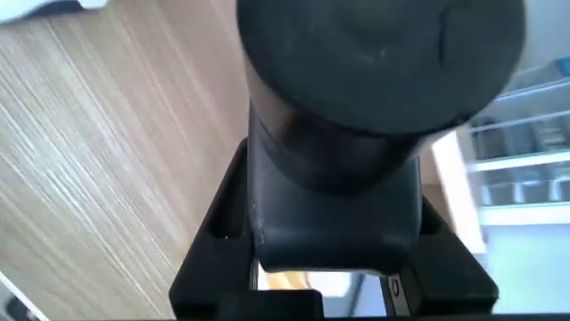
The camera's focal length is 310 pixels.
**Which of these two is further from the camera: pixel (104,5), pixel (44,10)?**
pixel (104,5)

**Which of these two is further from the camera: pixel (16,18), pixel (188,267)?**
pixel (16,18)

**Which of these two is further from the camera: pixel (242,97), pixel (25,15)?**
pixel (242,97)

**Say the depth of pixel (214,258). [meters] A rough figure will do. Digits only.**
0.08

